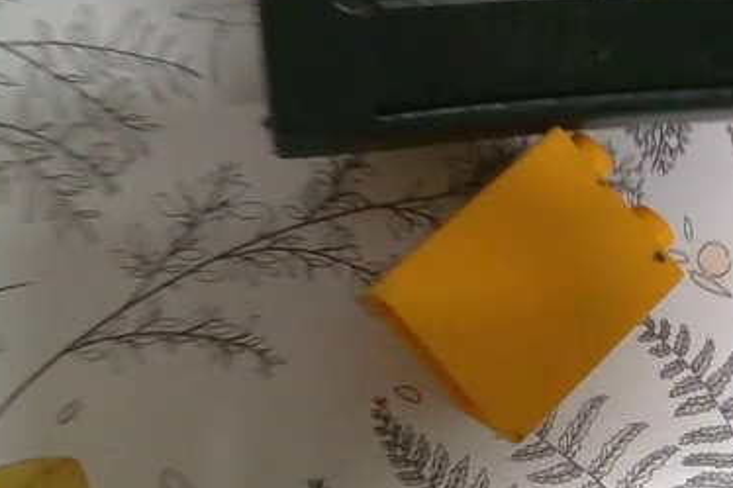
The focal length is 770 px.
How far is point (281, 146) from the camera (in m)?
0.11
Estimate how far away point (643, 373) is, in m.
0.15
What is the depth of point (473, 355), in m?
0.11
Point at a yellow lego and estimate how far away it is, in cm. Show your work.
Pixel: (520, 294)
Endpoints: (435, 374), (627, 203)
Span in the image = √((627 − 435)² + (374 − 203)²) = 257 px
Actual span ≈ 4.0 cm
Depth = focal length × actual span / span in the image = 770 × 4.0 / 257 = 12.0 cm
